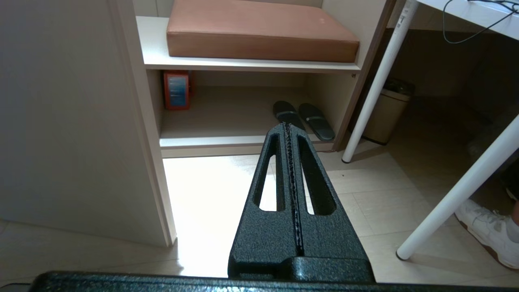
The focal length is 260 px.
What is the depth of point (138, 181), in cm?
63.0
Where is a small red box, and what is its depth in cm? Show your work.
Position in the image: (176, 90)
Endpoints: (164, 90), (189, 90)
Size in pixels = 189 − 164 = 25 px
True size ≈ 11.0 cm
Depth = focal length × true size / size in pixels = 260 × 11.0 / 25 = 114.4 cm
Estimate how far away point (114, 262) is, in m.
0.784
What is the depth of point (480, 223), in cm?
94.2
